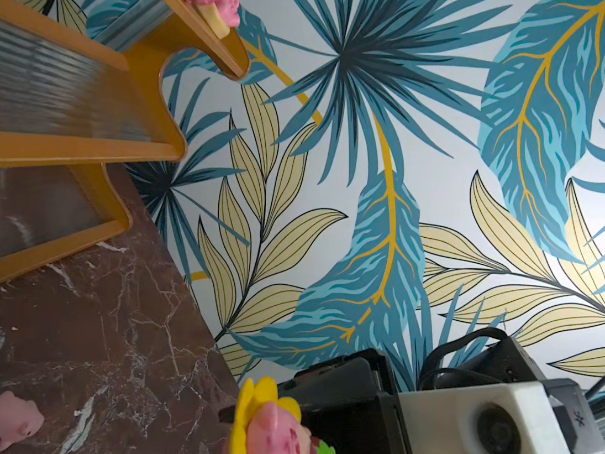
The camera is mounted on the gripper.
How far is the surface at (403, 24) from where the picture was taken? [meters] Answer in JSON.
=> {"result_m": 0.703}
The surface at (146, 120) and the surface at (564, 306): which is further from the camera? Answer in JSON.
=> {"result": "surface at (564, 306)"}
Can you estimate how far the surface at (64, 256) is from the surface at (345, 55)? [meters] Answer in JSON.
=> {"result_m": 0.561}
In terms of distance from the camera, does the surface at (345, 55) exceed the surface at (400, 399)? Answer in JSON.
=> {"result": true}
